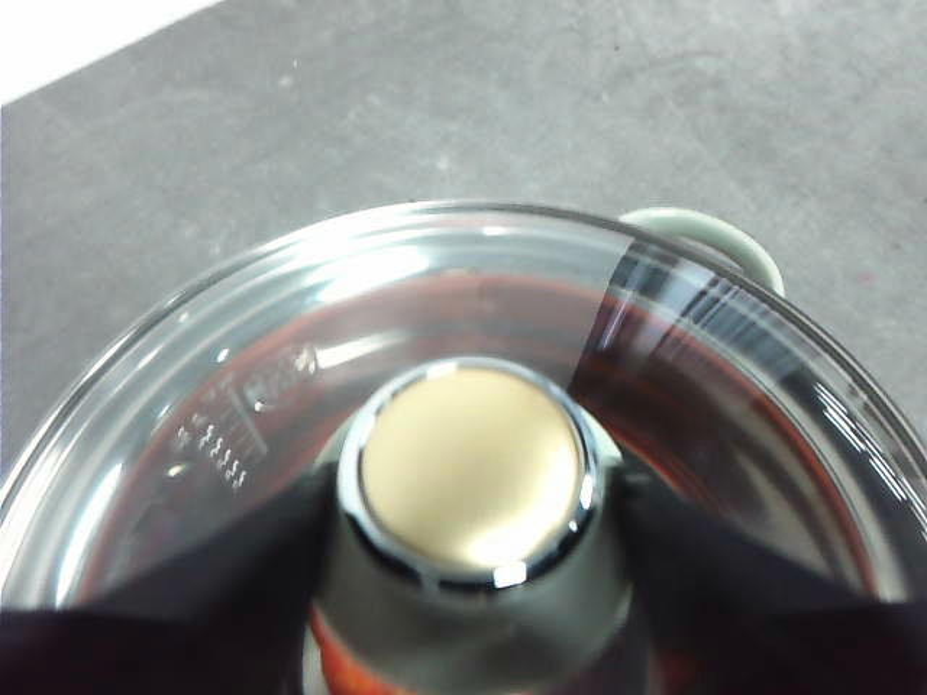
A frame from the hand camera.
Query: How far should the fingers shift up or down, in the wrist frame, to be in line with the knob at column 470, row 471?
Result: Up: 1.0 centimetres
